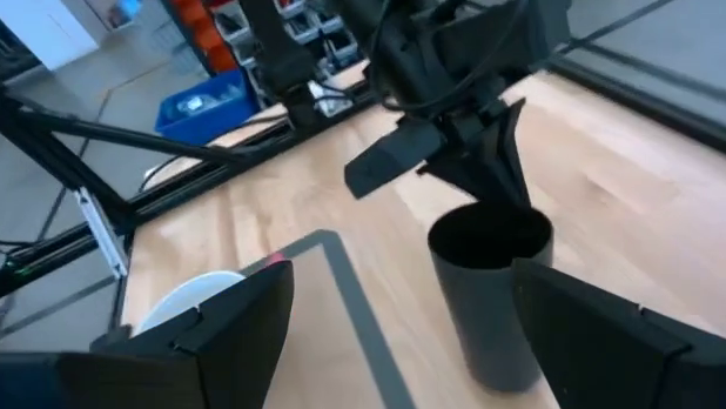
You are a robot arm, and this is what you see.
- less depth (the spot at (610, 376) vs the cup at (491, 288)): the spot at (610, 376)
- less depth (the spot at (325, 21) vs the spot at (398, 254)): the spot at (398, 254)
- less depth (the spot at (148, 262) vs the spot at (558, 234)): the spot at (558, 234)
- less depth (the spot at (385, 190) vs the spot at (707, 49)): the spot at (385, 190)
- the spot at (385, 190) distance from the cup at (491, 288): 30 centimetres
